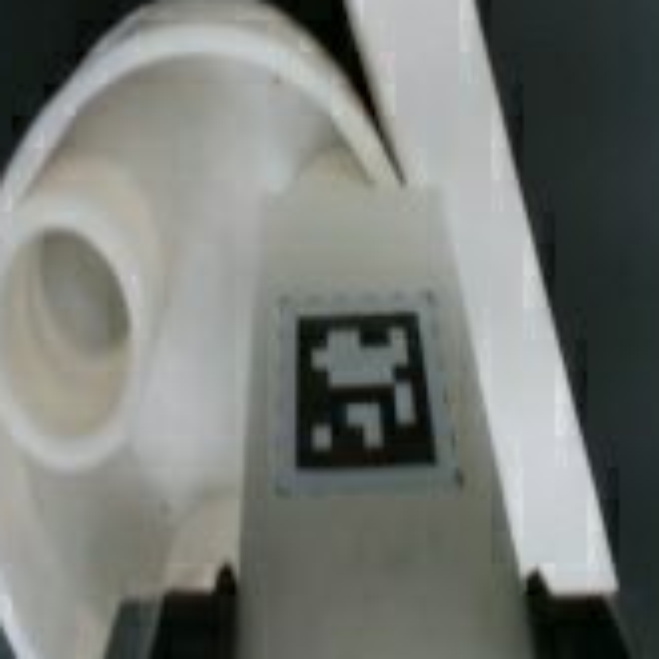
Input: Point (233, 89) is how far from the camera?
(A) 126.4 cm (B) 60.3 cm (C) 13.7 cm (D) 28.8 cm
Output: C
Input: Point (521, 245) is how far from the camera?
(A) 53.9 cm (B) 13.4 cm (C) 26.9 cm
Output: B
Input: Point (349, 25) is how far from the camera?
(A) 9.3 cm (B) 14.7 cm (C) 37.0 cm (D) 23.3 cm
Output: B
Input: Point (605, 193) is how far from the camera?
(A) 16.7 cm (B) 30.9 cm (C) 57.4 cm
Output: A
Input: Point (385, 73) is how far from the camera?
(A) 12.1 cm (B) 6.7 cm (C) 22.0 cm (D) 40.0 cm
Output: A
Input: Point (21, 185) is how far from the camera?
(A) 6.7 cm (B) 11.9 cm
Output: B
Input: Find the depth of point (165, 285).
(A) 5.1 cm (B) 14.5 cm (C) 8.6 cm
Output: B
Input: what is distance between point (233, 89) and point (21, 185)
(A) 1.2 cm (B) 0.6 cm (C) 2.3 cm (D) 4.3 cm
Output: D
